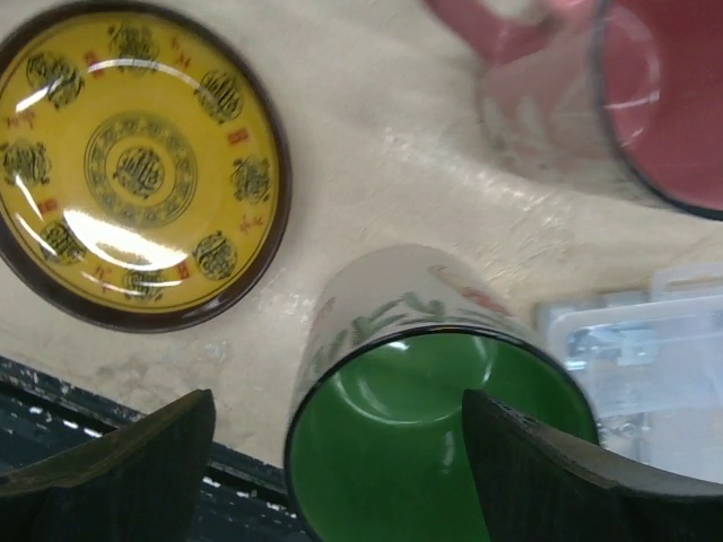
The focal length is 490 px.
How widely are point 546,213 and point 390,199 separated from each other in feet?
0.256

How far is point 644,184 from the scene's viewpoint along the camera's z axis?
12.7 cm

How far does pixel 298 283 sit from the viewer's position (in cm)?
25.4

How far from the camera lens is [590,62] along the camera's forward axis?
0.119m

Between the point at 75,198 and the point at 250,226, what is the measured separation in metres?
0.088

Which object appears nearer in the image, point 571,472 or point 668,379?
point 571,472

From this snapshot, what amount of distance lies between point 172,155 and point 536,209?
7.07 inches

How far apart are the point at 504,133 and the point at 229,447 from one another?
221 mm

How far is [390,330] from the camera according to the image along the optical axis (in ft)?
0.480

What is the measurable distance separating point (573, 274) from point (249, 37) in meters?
0.197

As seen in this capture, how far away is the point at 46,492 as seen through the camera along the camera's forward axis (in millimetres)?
62

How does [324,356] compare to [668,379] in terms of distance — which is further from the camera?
[668,379]

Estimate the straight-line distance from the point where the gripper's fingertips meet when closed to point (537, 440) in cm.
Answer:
6.5

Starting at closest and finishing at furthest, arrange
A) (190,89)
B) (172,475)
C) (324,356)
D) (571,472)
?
(571,472), (172,475), (324,356), (190,89)

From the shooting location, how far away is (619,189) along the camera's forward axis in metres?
0.142

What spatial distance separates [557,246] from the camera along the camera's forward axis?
9.89 inches

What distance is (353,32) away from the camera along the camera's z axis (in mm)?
224

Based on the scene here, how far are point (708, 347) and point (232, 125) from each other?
9.50 inches

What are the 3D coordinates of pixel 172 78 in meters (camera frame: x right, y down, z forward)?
(-0.087, -0.089, 0.223)

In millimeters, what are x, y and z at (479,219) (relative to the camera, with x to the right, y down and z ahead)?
(59, -26, 247)

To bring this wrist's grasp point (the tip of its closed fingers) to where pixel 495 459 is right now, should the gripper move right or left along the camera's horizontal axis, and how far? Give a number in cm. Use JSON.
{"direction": "right", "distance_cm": 3.9}

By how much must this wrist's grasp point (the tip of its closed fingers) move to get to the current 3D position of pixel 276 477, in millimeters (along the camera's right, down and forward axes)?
(-43, 83, 138)

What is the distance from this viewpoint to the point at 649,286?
25.7cm

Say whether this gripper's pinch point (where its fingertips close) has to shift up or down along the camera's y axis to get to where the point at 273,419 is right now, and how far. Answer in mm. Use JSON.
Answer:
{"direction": "down", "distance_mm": 46}

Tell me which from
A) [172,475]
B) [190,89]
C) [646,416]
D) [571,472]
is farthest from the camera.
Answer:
[646,416]

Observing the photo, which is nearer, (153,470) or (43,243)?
(153,470)

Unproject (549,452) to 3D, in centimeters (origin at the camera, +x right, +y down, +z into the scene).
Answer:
(3.4, 3.3, 8.9)
